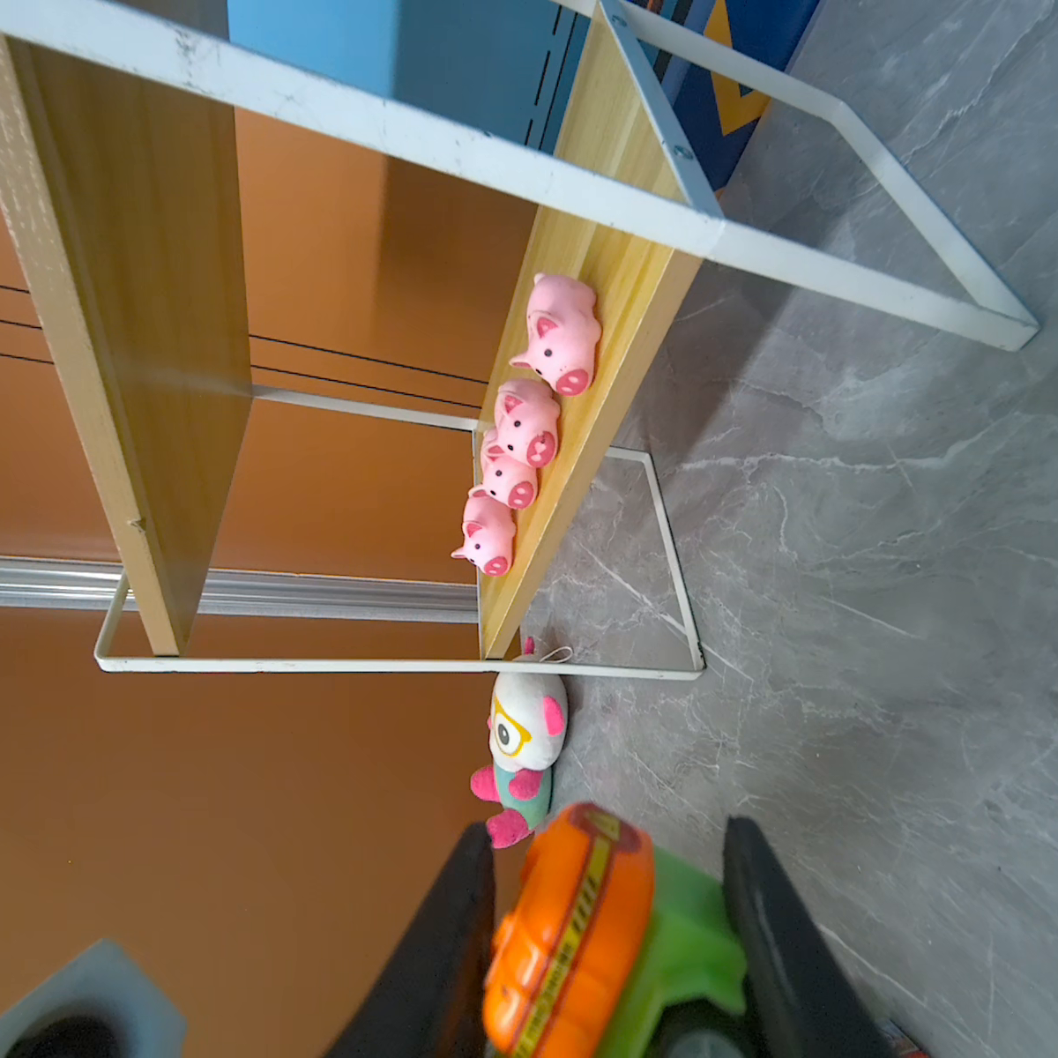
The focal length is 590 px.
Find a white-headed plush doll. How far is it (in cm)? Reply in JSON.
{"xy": [528, 699], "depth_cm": 63.7}
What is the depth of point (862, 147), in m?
0.338
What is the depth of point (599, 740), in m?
0.599
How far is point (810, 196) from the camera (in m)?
0.380
